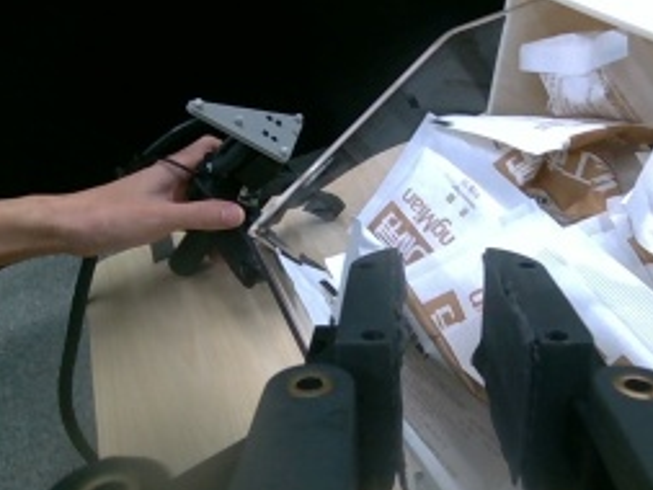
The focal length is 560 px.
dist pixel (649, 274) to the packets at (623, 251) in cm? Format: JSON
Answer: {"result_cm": 0.9}
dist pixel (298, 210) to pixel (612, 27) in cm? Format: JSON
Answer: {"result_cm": 11.1}
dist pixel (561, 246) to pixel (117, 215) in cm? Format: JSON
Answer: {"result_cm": 33.3}
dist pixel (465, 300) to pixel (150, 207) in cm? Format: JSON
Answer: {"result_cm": 30.1}
